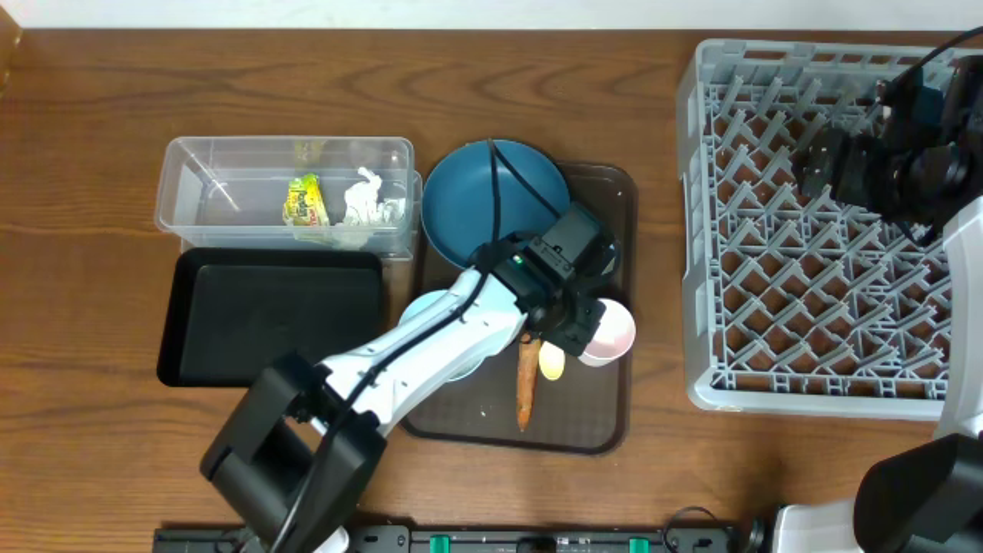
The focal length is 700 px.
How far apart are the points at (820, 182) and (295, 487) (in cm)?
55.7
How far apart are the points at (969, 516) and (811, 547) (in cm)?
21.5
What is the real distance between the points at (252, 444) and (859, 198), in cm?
57.6
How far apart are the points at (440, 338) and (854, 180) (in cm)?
43.1
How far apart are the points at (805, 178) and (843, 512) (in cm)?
31.1
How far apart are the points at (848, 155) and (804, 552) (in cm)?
36.4
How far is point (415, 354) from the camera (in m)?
0.495
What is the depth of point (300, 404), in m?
0.488
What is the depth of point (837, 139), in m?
0.674
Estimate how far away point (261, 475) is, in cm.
46.0
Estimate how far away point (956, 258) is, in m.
0.497
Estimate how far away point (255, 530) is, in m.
0.462
